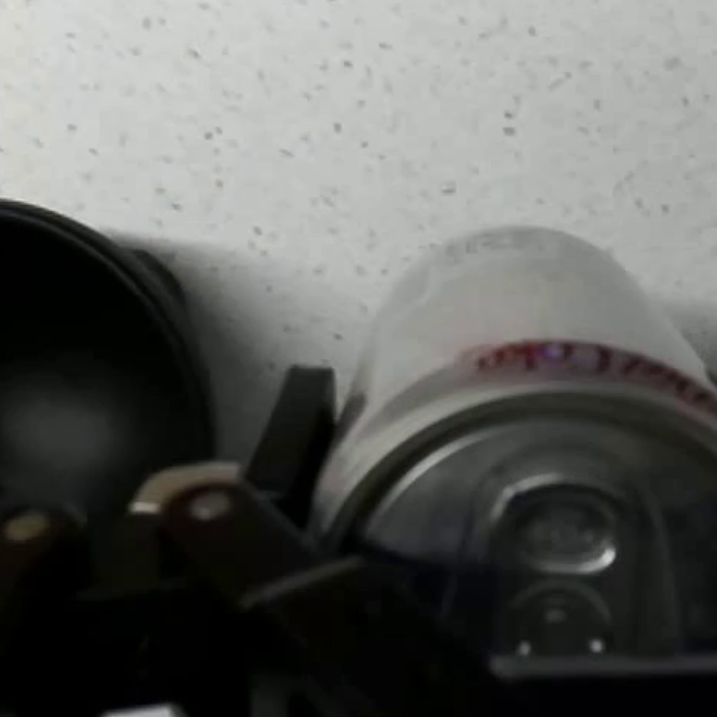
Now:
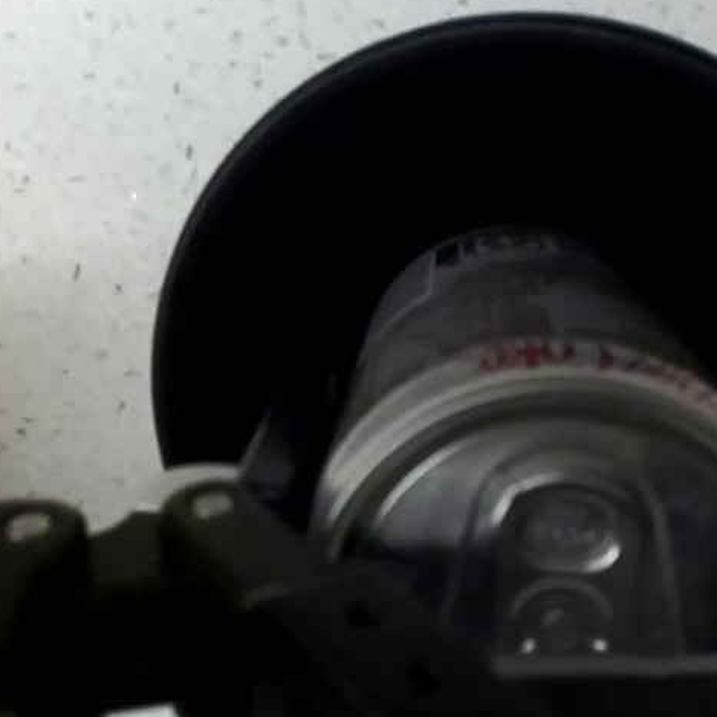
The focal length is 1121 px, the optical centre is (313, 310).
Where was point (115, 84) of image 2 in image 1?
out of view
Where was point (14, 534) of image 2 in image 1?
on the gripper
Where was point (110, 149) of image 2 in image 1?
out of view
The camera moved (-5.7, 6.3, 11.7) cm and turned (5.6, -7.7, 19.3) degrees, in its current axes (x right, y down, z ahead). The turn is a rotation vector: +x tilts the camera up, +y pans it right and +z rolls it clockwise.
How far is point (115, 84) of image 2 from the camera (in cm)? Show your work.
Match in image 1: out of view, so can't triangulate
Depth ≈ 24.7 cm
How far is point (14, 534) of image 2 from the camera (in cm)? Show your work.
Match in image 1: it moves with the camera, so can't triangulate
Depth ≈ 11.3 cm
